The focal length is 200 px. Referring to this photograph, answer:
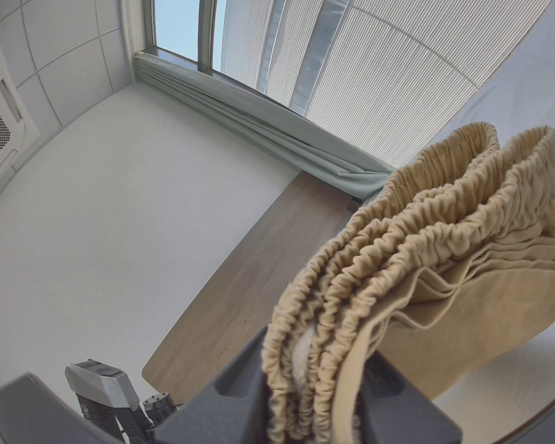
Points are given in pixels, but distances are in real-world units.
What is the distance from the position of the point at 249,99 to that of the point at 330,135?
568 mm

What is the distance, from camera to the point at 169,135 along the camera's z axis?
1.401 meters

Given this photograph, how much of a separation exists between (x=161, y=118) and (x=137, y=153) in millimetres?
407

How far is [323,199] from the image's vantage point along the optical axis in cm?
126.2

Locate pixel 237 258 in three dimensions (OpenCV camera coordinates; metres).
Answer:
(-0.207, 0.186, 1.025)

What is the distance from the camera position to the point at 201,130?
57.37 inches

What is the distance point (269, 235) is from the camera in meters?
1.104

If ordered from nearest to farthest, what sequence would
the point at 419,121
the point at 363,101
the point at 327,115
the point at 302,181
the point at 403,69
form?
the point at 403,69 → the point at 419,121 → the point at 363,101 → the point at 327,115 → the point at 302,181

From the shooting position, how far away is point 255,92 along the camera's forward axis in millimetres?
1257

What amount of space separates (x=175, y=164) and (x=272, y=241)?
2.757ft

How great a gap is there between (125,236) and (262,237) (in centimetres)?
77.8

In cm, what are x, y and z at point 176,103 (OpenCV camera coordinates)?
(-93.3, -104.1, 158.9)

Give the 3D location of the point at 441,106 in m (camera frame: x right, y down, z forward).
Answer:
(0.759, -0.552, 0.677)

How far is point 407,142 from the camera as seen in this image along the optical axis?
0.903 m

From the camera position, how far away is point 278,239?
1.100m

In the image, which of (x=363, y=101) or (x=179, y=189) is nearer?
(x=363, y=101)

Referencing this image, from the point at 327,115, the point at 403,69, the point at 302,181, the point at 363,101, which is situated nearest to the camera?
the point at 403,69

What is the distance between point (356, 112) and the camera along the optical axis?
97.5cm

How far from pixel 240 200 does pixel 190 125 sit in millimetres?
826

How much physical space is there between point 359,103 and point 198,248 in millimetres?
1155

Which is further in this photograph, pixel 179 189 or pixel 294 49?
pixel 179 189

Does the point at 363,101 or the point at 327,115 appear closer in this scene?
the point at 363,101

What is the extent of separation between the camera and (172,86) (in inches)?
56.49
